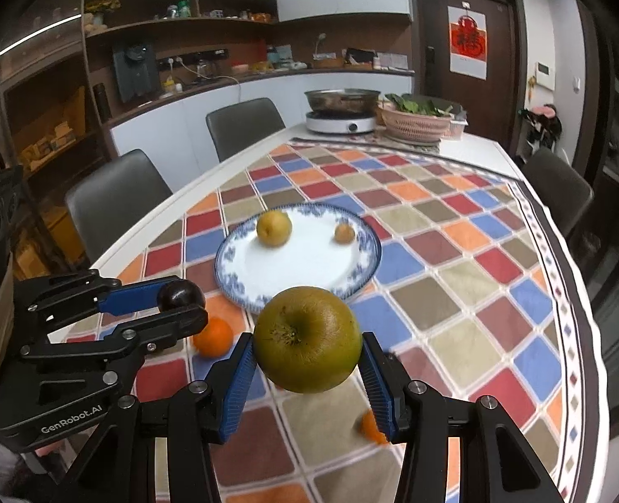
* **farther item, point [376, 211] vs point [390, 71]:** point [390, 71]
* **foreground pick, point [516, 232] vs point [206, 97]:** point [516, 232]
* **farther object (point [239, 63] | point [262, 351]):** point [239, 63]
* **distance from camera to point [387, 469]:** 139 millimeters
* **distance point [387, 469] to point [390, 71]:** 2138 millimeters
* **line length point [239, 63] to point [206, 97]:** 782 millimeters
